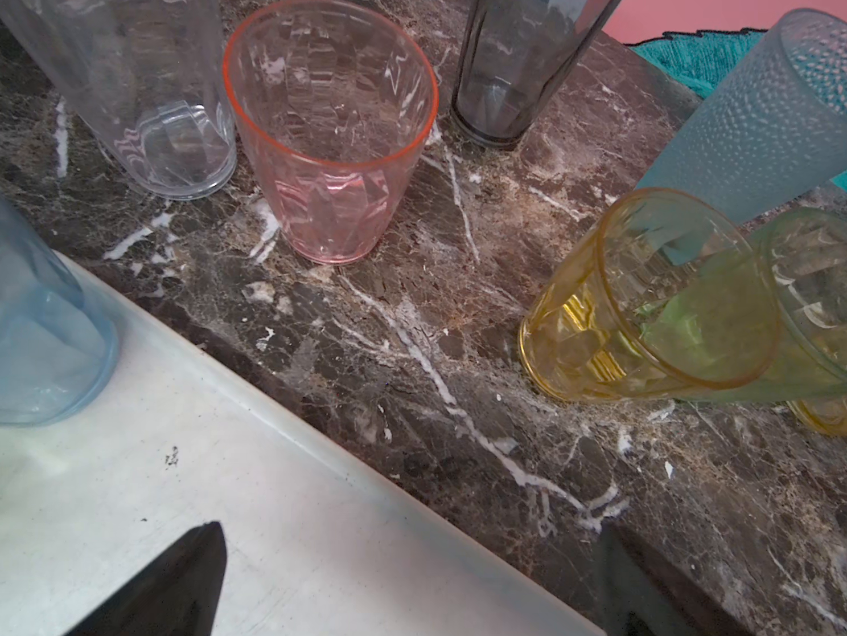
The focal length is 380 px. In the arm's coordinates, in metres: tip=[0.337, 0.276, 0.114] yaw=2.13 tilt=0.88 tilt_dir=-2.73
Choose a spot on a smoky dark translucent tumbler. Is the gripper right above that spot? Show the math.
Smoky dark translucent tumbler: at (538, 16)
Where the gripper would land: (365, 526)
Offset right in the image ≈ 0.074 m
Offset up in the image ≈ 0.232 m
Image right, in the arm's axes = (cos(yaw), sin(yaw)) = (cos(2.13), sin(2.13)) = (-0.531, 0.848)
Image up, in the arm's axes = (-sin(yaw), cos(yaw)) = (-0.848, -0.531)
Move = offset right · image right + offset up · image up = 0.074 · (-0.531, 0.848) + 0.232 · (-0.848, -0.531) = (-0.236, -0.060) m
New position = tip + move = (0.337, 0.276) + (-0.236, -0.060) = (0.101, 0.216) m
Distance to move = √((-0.236)² + (-0.060)²) = 0.244 m
Lined up (within 0.02 m)? 0.244 ≥ 0.02, so no
